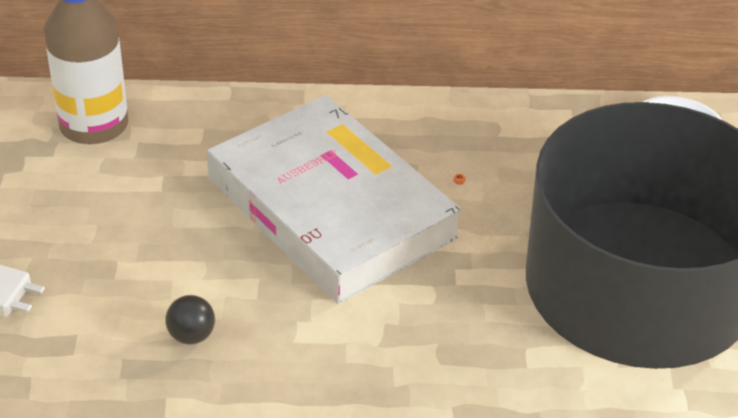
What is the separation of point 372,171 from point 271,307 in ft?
0.525

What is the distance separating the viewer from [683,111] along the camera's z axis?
1214mm

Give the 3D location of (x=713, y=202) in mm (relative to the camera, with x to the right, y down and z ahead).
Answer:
(299, -6, 1251)

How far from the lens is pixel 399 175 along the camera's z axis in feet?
4.145

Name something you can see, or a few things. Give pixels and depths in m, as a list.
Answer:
- book (333, 197): 1.241 m

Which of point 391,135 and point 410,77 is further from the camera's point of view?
point 410,77

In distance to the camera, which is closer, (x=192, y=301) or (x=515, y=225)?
(x=192, y=301)

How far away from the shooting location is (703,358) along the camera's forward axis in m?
1.157

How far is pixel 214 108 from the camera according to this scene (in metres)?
1.378

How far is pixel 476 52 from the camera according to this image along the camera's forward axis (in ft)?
5.736

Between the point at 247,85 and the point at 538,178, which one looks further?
the point at 247,85

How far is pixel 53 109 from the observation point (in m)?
1.371

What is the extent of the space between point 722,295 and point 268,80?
0.814 metres

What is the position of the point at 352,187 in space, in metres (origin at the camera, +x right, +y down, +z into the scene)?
(-0.014, -0.019, 1.250)

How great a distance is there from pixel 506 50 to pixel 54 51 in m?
0.653

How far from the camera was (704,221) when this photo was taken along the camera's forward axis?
1269 millimetres

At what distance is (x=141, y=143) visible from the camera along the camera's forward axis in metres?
1.338

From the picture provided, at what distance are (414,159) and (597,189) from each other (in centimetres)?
17.2
